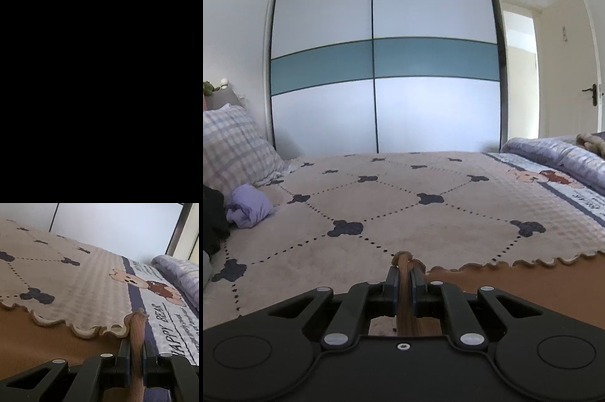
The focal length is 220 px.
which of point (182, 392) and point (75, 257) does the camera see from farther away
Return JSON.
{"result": "point (75, 257)"}
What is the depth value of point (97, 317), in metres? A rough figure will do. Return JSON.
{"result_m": 0.36}
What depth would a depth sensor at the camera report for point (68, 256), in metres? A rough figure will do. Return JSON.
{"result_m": 0.70}
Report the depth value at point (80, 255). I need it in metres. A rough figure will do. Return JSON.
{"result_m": 0.76}
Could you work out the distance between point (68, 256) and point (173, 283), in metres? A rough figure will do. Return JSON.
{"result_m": 0.40}
